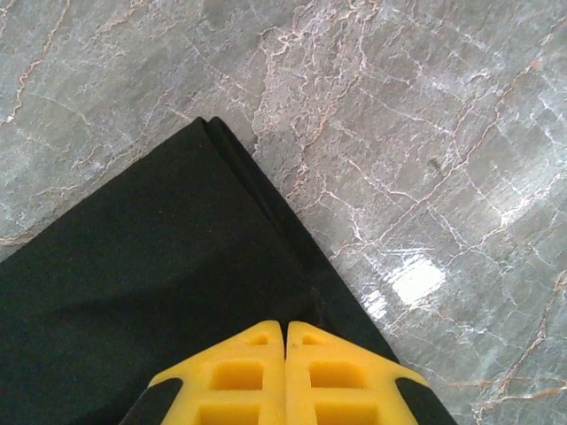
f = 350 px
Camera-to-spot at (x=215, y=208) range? 13.6 cm
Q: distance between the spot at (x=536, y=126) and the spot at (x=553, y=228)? 4.5 cm
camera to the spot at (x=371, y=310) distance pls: 14.9 cm
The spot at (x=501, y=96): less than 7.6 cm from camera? no
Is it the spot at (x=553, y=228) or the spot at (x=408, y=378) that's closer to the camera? the spot at (x=408, y=378)
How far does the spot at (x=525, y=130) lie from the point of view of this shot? 14.0 cm
